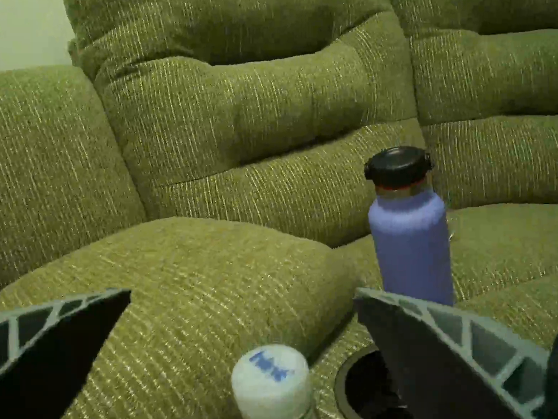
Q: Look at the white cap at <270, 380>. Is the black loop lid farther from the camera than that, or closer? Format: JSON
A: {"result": "farther"}
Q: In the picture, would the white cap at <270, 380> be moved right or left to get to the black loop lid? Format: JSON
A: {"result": "right"}
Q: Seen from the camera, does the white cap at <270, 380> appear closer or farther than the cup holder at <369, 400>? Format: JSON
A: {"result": "closer"}
